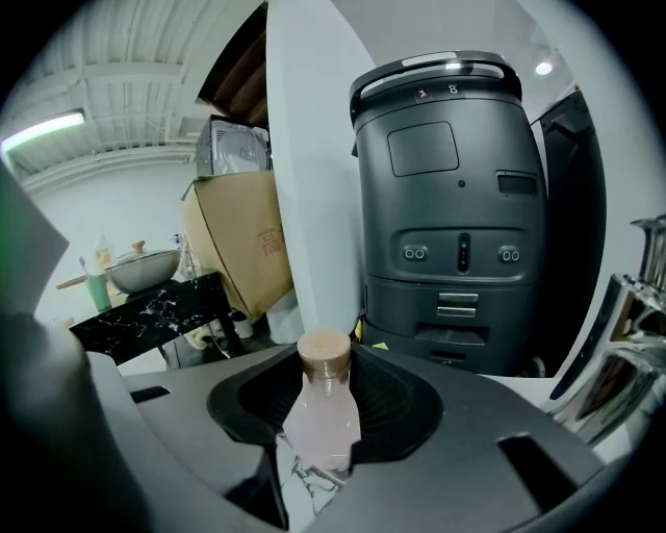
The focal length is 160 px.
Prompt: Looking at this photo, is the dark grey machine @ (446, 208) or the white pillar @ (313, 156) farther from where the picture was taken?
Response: Of the dark grey machine @ (446, 208) and the white pillar @ (313, 156), the more distant from the viewpoint is the white pillar.

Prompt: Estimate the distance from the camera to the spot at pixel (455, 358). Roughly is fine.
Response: Along the camera's viewing axis, the spot at pixel (455, 358) is 350mm out.

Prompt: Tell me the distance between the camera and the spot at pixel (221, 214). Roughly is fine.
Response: From the viewpoint of this photo, the spot at pixel (221, 214) is 387mm away.

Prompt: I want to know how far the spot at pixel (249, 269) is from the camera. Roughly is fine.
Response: The spot at pixel (249, 269) is at a depth of 473mm.

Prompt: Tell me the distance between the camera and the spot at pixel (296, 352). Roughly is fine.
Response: From the viewpoint of this photo, the spot at pixel (296, 352) is 91mm away.

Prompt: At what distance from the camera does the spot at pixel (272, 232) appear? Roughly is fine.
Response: The depth of the spot at pixel (272, 232) is 517mm.

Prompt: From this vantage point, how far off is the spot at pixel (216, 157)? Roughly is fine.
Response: Relative to the camera, the spot at pixel (216, 157) sits at a depth of 877mm.

